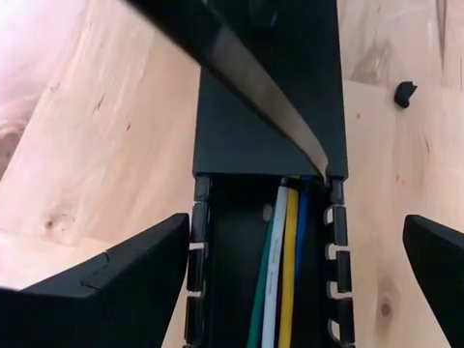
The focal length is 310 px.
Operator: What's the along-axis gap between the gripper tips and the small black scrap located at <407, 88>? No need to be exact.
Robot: 7 cm
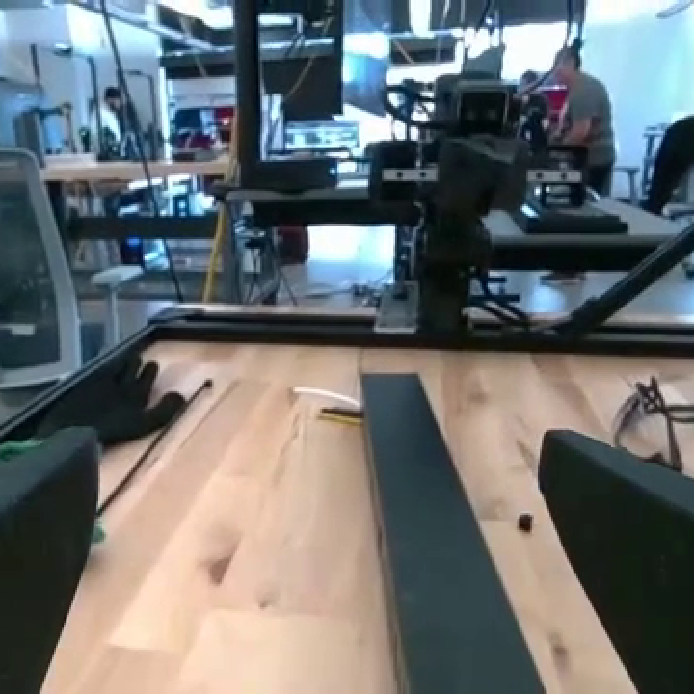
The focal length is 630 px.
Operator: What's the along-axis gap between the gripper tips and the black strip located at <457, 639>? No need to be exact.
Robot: 10 cm
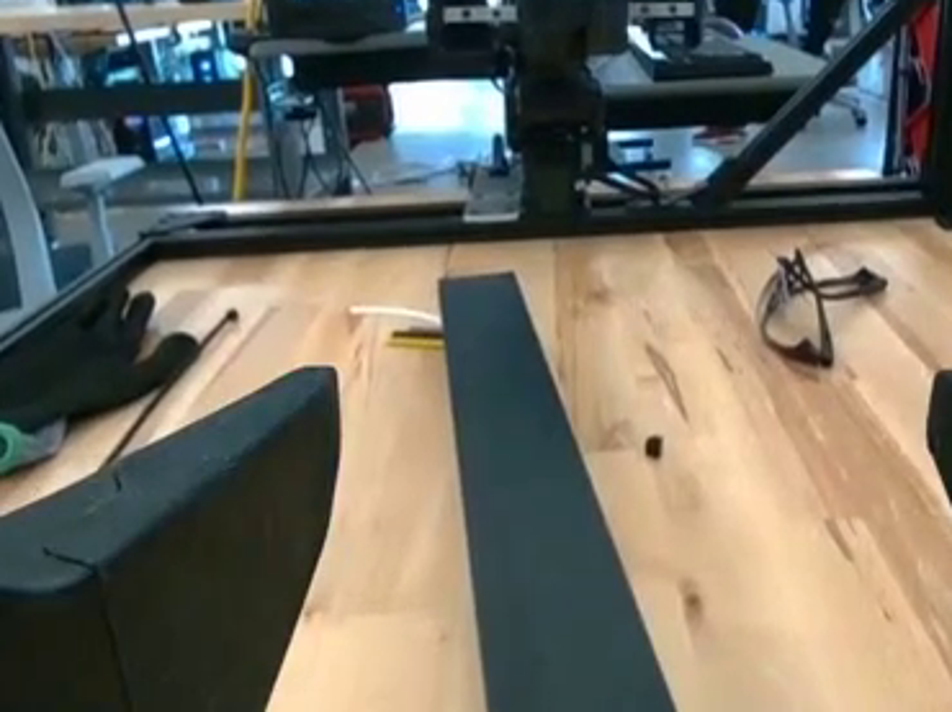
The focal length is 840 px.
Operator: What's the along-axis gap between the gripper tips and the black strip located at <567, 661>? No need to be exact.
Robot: 9 cm
